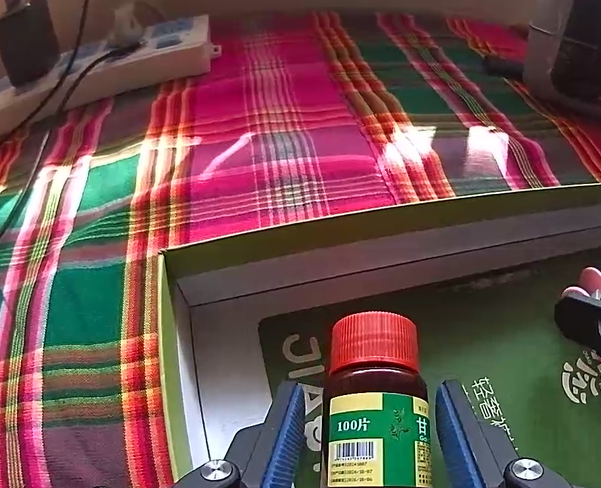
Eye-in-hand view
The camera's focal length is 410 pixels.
- am i right that the spot at pixel (463, 251) is further from camera than the spot at pixel (209, 157)
(yes/no)
- No
- Find the depth of the spot at pixel (122, 202).
- Roughly 19.4 cm
- The spot at pixel (410, 149) — depth?
- Roughly 21.5 cm
- Pick the nearer of the spot at pixel (369, 459) and the spot at pixel (523, 417).
- The spot at pixel (369, 459)
- How far back from the lens is the spot at pixel (514, 20)?
- Roughly 37.8 cm
- I need the actual distance from the spot at pixel (410, 149) to the spot at pixel (122, 202), not the on-screen one.
- Roughly 15.5 cm
